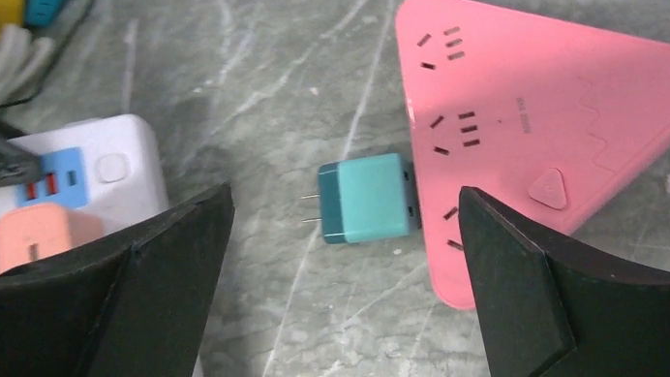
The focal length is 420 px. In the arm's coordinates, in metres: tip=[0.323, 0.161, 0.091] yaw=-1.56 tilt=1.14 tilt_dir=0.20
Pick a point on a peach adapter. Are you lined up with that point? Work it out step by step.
Peach adapter: at (40, 231)
Spot straight below the gripper: (397, 206)
Error right in the picture: about -0.136 m
Error up in the picture: about -0.012 m
Picture right, in the arm's axes = (cos(yaw), sin(yaw)) = (cos(-1.56), sin(-1.56)) = (0.011, -1.000)
Picture up, in the arm's axes = (-sin(yaw), cos(yaw)) = (1.000, 0.011)
Move = error right * picture right + error up * picture up = -0.136 * (0.011, -1.000) + (-0.012) * (1.000, 0.011) = (-0.013, 0.136) m
New position = tip + move = (0.323, 0.161) + (-0.013, 0.136) = (0.310, 0.297) m
Length of the move = sqrt((-0.013)^2 + 0.136^2) = 0.137 m
Lined up (within 0.02 m)? 0.137 >= 0.02, so no
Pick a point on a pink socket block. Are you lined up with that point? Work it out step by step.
Pink socket block: at (553, 103)
Spot straight below the gripper: (397, 206)
Error right in the picture: about 0.071 m
Error up in the picture: about 0.038 m
Picture right, in the arm's axes = (cos(yaw), sin(yaw)) = (cos(-1.56), sin(-1.56)) = (0.011, -1.000)
Picture up, in the arm's axes = (-sin(yaw), cos(yaw)) = (1.000, 0.011)
Move = error right * picture right + error up * picture up = 0.071 * (0.011, -1.000) + 0.038 * (1.000, 0.011) = (0.039, -0.071) m
New position = tip + move = (0.323, 0.161) + (0.039, -0.071) = (0.362, 0.090) m
Length of the move = sqrt(0.039^2 + (-0.071)^2) = 0.081 m
Lined up (within 0.02 m)? 0.081 >= 0.02, so no
